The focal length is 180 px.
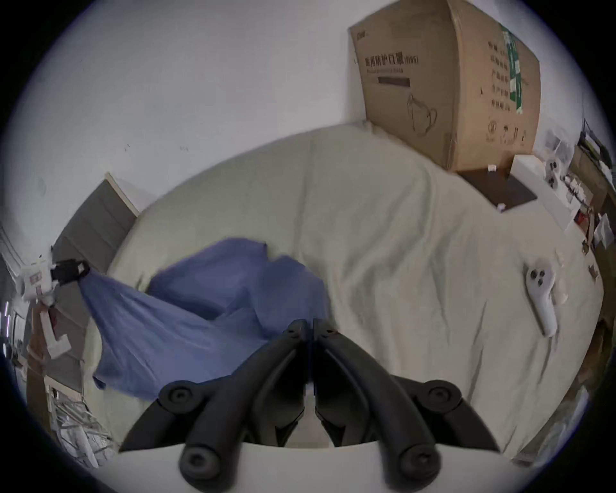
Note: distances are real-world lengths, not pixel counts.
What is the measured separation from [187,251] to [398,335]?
0.48m

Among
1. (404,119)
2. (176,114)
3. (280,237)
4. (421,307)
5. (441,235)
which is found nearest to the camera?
(421,307)

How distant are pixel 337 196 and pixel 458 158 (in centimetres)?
34.4

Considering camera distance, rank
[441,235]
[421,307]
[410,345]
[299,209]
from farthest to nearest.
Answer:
[299,209] > [441,235] > [421,307] > [410,345]

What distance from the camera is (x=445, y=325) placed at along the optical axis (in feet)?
0.57

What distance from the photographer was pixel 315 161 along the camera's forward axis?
1.660 feet

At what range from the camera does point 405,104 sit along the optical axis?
1.328ft

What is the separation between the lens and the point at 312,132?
2.362ft

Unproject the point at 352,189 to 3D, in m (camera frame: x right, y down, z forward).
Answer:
(0.097, -0.125, 0.377)

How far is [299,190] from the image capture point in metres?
0.42

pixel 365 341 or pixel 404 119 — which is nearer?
pixel 365 341

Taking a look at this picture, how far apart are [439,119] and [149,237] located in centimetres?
102.7

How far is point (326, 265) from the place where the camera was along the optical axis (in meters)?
0.28

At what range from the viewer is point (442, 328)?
0.17 metres

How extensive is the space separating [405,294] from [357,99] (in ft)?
2.95

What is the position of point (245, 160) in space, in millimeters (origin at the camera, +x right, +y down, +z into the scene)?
(-264, -363, 687)

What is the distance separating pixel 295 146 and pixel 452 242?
62.2 cm

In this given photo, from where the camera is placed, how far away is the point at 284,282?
27.2 centimetres

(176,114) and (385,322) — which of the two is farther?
(176,114)

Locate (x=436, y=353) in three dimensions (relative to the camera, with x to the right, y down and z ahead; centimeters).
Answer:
(15.5, 12.9, 15.9)

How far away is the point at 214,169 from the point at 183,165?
228 mm

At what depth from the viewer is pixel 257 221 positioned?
391 mm

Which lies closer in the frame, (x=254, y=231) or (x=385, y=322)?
(x=385, y=322)
